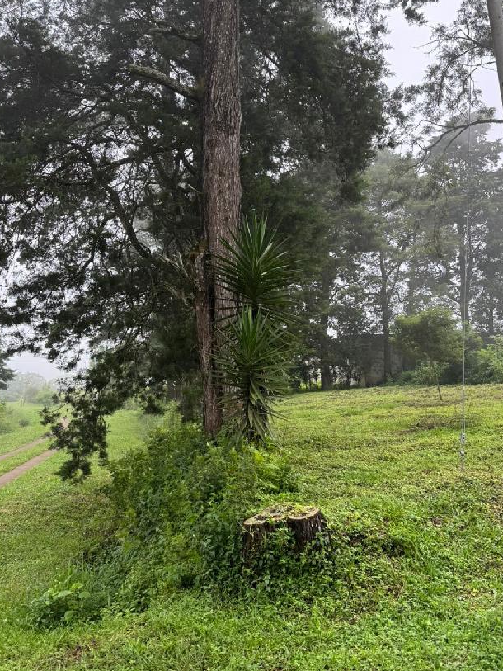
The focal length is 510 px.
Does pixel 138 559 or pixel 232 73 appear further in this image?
pixel 232 73

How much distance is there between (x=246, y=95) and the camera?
29.6 feet

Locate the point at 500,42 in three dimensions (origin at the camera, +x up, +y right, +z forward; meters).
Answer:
(3.64, 3.09, 6.20)

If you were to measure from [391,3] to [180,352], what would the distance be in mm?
6893

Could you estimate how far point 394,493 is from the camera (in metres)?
4.88

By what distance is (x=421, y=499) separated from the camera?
4.62 meters

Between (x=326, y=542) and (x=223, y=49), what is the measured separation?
6.29 m

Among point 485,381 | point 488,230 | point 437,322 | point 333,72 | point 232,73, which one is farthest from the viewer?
point 488,230

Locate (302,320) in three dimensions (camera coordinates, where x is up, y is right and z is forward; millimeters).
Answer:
(169, 577, 5745)

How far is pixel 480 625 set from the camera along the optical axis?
9.23 feet

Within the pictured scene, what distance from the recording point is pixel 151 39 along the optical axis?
325 inches

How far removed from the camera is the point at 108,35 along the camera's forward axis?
27.1 feet

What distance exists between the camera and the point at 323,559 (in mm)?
3556

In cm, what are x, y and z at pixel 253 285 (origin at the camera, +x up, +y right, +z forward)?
(51, 2, 520)

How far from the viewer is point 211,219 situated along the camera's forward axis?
6.46 meters

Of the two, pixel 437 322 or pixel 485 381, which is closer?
pixel 437 322

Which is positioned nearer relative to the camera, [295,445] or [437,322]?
[295,445]

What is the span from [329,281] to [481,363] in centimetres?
757

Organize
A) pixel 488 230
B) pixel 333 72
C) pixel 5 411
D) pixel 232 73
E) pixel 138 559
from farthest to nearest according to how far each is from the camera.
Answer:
pixel 488 230 → pixel 5 411 → pixel 333 72 → pixel 232 73 → pixel 138 559

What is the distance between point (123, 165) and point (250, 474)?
6161mm

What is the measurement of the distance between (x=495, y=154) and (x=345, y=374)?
57.2 ft

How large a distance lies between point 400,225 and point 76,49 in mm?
22049

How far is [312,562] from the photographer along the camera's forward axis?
11.7ft
